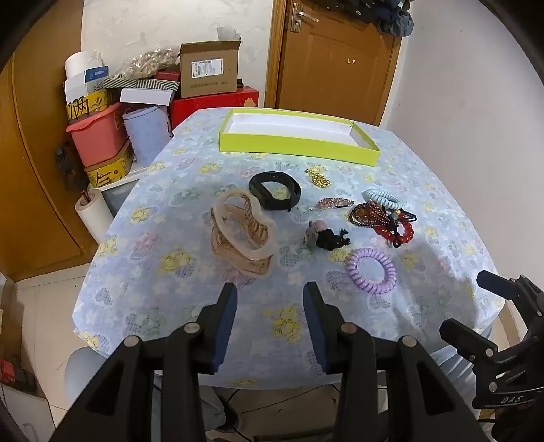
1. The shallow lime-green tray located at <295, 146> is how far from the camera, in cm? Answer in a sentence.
Measured from the camera, the shallow lime-green tray located at <295, 146> is 31.0 centimeters away.
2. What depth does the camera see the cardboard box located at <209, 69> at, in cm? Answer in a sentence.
The cardboard box located at <209, 69> appears at a camera distance of 63.5 centimeters.
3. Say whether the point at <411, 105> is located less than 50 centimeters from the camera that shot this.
no
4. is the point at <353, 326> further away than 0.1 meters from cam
no
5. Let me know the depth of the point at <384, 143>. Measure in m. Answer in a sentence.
The z-distance from the camera to the point at <384, 143> is 0.436 meters.
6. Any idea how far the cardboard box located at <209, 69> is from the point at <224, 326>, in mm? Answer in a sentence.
distance from the cardboard box located at <209, 69> to the point at <224, 326> is roughly 927 millimeters
